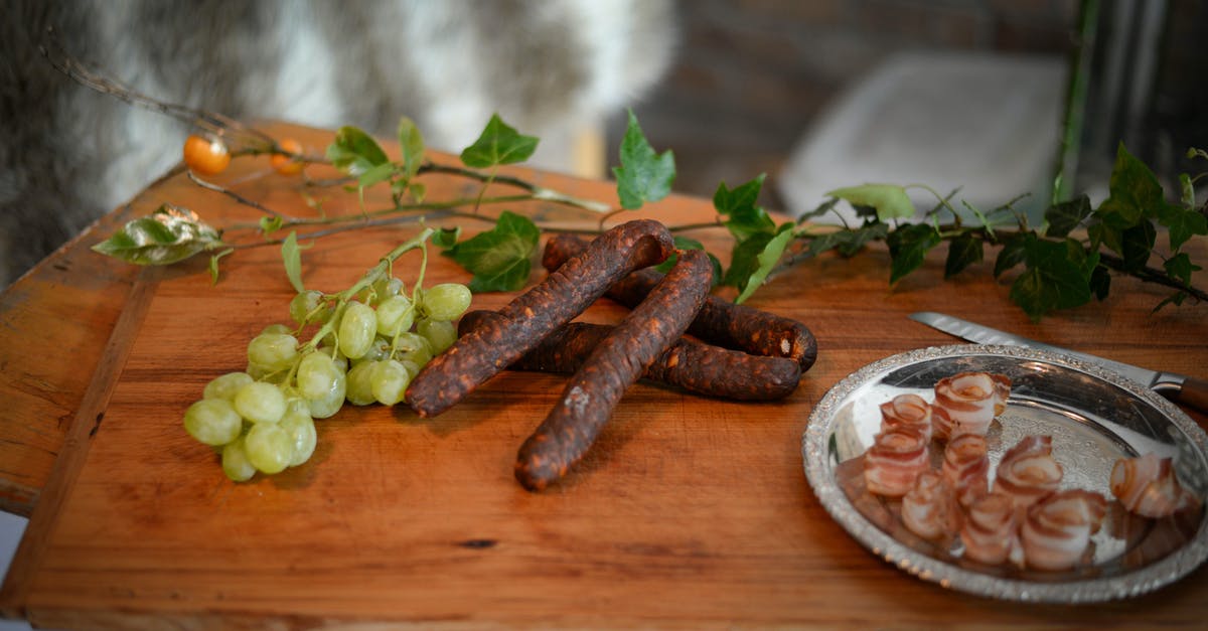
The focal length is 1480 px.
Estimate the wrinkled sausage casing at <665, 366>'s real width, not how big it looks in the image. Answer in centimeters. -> Around 2.3 cm
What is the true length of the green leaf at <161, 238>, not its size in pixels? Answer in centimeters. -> Around 7.5 cm
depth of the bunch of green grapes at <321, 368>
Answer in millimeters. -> Around 731 mm
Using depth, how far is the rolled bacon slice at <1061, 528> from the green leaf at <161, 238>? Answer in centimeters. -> Around 54.1 cm
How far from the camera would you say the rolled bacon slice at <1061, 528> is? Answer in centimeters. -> Around 63.7 cm
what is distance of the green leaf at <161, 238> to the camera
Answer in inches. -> Around 34.8 in
